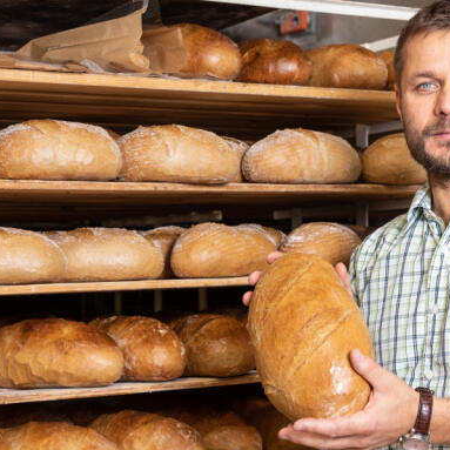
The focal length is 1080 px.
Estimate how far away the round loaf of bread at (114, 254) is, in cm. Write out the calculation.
Opposite edges: (47, 234), (163, 274)
True size ~ 30.5 cm
Size in pixels = sqrt((163 - 47)**2 + (274 - 234)**2) = 123 px
Depth = focal length * true size / size in pixels = 1080 * 30.5 / 123 = 267.8 cm
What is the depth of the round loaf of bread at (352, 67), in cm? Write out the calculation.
Opposite edges: (311, 66), (387, 66)
True size ~ 21.3 cm
Size in pixels = 387 - 311 = 76 px
Depth = focal length * true size / size in pixels = 1080 * 21.3 / 76 = 302.7 cm
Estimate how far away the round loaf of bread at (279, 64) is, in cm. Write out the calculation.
Opposite edges: (241, 60), (311, 64)
True size ~ 18.9 cm
Size in pixels = sqrt((311 - 241)**2 + (64 - 60)**2) = 70 px
Depth = focal length * true size / size in pixels = 1080 * 18.9 / 70 = 291.6 cm
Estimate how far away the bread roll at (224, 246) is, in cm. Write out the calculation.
Opposite edges: (170, 248), (277, 248)
True size ~ 27.7 cm
Size in pixels = 277 - 170 = 107 px
Depth = focal length * true size / size in pixels = 1080 * 27.7 / 107 = 279.6 cm
